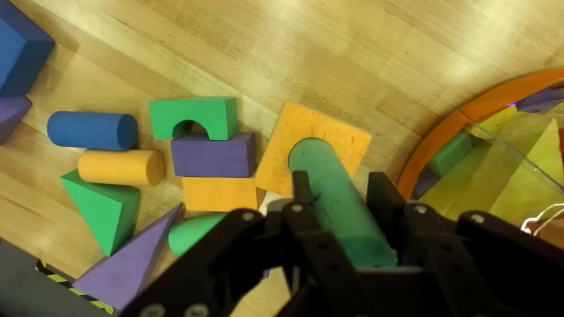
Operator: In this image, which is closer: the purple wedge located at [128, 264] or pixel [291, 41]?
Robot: pixel [291, 41]
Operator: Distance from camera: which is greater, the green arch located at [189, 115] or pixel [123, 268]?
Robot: pixel [123, 268]
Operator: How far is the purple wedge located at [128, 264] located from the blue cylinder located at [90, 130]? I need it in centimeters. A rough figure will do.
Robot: 15 cm
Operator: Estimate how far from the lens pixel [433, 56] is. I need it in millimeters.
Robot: 294 mm
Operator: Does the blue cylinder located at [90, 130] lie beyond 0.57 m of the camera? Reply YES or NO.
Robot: NO
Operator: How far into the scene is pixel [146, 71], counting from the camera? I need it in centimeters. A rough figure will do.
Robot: 33 cm
